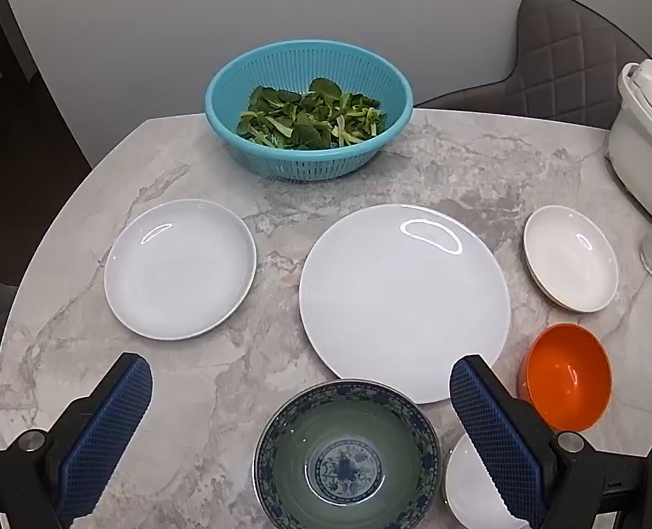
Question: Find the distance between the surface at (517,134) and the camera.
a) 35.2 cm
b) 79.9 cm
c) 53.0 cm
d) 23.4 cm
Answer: c

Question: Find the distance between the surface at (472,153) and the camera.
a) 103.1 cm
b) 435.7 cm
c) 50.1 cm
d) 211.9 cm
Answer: c

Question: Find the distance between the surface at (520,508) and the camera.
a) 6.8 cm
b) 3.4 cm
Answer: a

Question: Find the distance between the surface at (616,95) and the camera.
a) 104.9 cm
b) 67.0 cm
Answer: b

